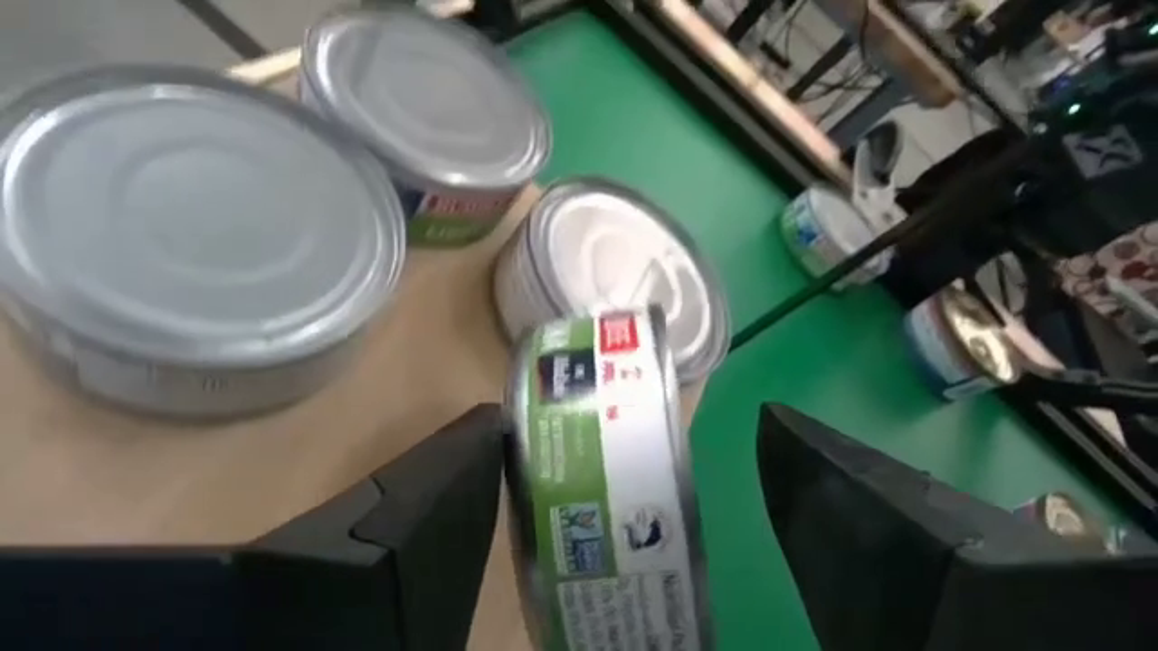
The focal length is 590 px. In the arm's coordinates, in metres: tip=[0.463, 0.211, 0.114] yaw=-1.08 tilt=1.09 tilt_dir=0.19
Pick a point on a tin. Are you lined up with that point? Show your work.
Tin: at (607, 474)
Going straight down, the gripper lands at: (637, 432)
Offset right in the image ≈ -0.013 m
Offset up in the image ≈ -0.014 m
Image right, in the arm's axes = (cos(yaw), sin(yaw)) = (cos(-1.08), sin(-1.08)) = (0.471, -0.882)
Image up, in the arm's axes = (-sin(yaw), cos(yaw)) = (0.882, 0.471)
Move = offset right × image right + offset up × image up = -0.013 × (0.471, -0.882) + (-0.014) × (0.882, 0.471) = (-0.018, 0.005) m
Goal = tip + move = (0.463, 0.211) + (-0.018, 0.005) = (0.445, 0.216) m
Length of the move = √((-0.018)² + 0.005²) = 0.019 m
Lined up (within 0.02 m)? 0.019 < 0.02, so yes
